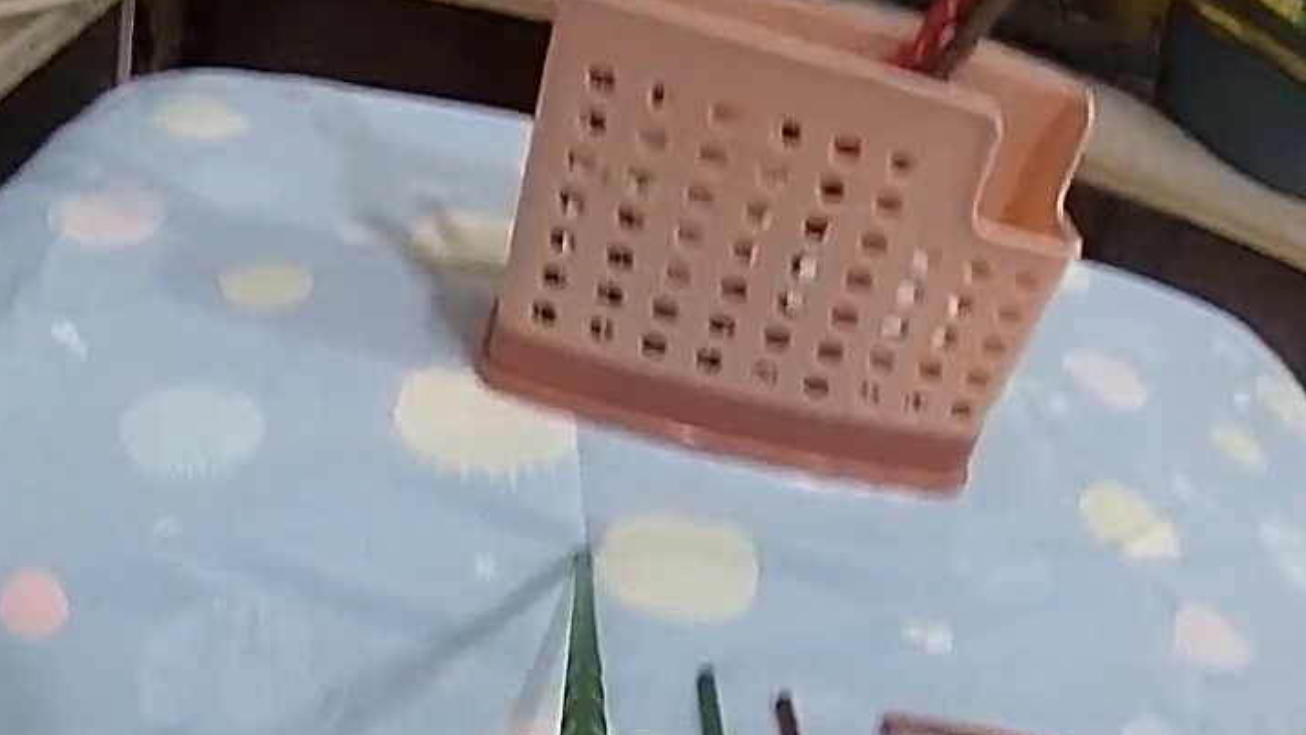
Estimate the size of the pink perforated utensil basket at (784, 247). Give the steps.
Actual size ≈ 16.2 cm
Edge pixels: (745, 458), (846, 4)
Size in the image = √((846 − 745)² + (458 − 4)²) = 465 px
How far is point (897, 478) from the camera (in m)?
0.397
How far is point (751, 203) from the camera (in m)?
0.334
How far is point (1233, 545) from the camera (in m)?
0.423
